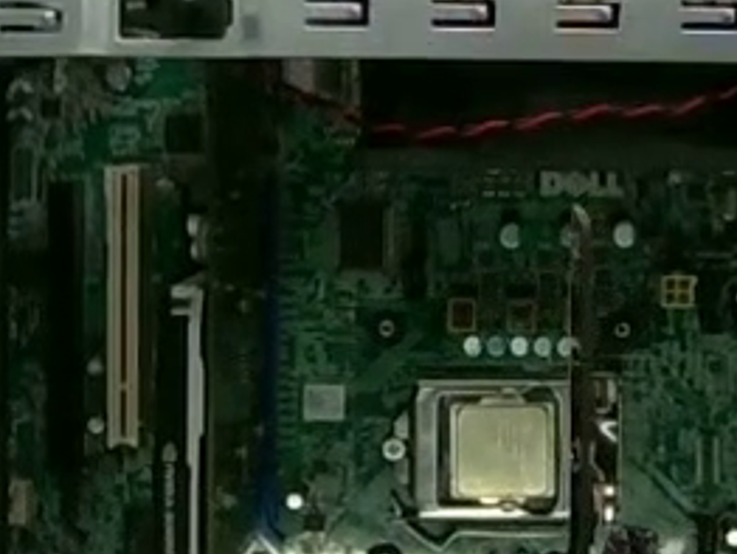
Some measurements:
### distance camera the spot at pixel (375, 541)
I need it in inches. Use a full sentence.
The camera sees the spot at pixel (375, 541) at a depth of 14.6 in.

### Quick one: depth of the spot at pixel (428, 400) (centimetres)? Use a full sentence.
In camera coordinates, the spot at pixel (428, 400) has a depth of 35.7 cm.

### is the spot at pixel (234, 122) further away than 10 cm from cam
Yes.

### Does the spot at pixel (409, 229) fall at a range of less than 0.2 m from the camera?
No.

